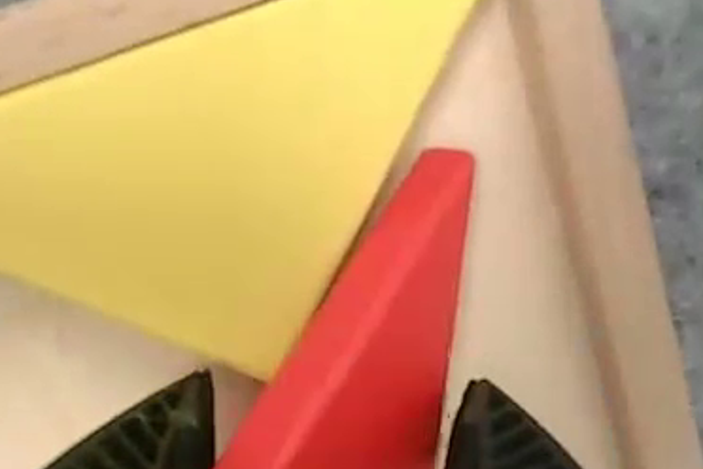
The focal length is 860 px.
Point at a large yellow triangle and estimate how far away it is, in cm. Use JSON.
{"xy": [157, 174], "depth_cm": 11.4}
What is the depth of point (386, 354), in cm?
10.8
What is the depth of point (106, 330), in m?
0.125
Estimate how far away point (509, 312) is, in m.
0.132
